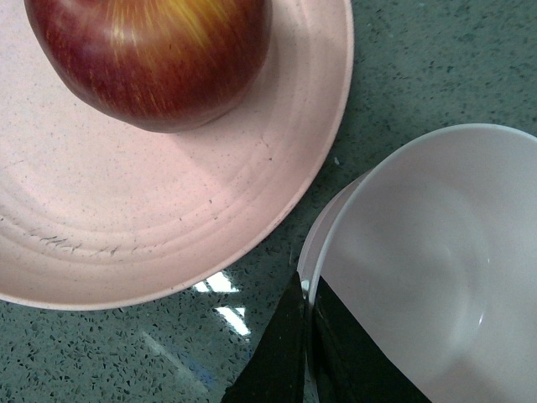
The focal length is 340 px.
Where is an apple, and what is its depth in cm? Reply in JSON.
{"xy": [163, 66], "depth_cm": 9.2}
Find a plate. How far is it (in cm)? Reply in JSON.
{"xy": [122, 214], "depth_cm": 15.8}
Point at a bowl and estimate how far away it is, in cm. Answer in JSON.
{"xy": [424, 247], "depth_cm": 15.1}
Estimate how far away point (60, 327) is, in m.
0.16
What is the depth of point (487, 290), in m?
0.15
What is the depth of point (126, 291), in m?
0.14
